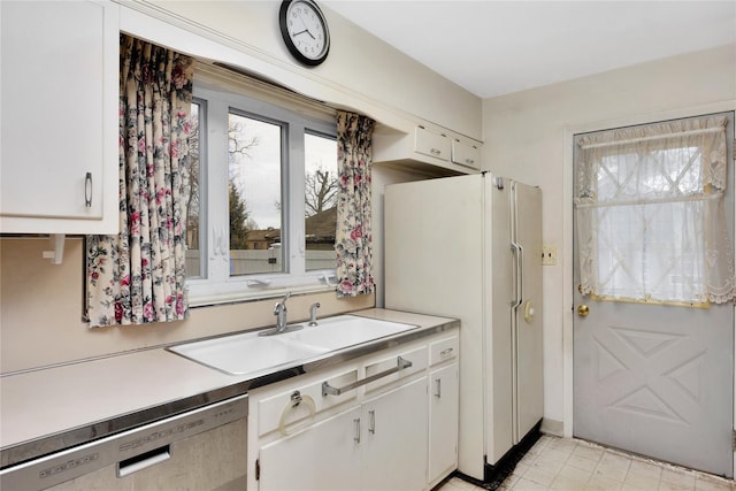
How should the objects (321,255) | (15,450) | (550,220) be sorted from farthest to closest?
(550,220) → (321,255) → (15,450)

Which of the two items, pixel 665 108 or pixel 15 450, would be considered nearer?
pixel 15 450

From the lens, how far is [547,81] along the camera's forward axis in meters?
2.96

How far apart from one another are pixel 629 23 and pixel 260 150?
81.2 inches

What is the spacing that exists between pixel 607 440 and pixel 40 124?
3409mm

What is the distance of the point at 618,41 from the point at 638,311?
1655 millimetres

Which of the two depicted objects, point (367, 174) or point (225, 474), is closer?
point (225, 474)

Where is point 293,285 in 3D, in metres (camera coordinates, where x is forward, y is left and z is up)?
(2.28, 0.41, -0.22)

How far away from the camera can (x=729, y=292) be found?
7.84 feet

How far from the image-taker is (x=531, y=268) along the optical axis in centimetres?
279

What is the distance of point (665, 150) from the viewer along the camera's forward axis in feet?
8.45

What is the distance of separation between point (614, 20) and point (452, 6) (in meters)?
0.88

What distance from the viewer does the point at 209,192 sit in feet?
6.27

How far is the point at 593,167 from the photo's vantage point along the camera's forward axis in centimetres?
283

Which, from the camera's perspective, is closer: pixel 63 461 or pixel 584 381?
pixel 63 461

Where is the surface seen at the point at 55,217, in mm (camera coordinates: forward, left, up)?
(1128, 848, 75)

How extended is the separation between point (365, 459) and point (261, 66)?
1.72 m

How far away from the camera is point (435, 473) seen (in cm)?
218

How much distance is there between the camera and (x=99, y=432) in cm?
98

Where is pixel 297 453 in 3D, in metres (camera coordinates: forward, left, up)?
(1.47, 0.25, -0.74)

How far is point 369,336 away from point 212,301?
0.85m

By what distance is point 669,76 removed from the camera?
2578 millimetres

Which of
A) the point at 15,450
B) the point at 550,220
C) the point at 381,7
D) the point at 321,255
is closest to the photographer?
the point at 15,450
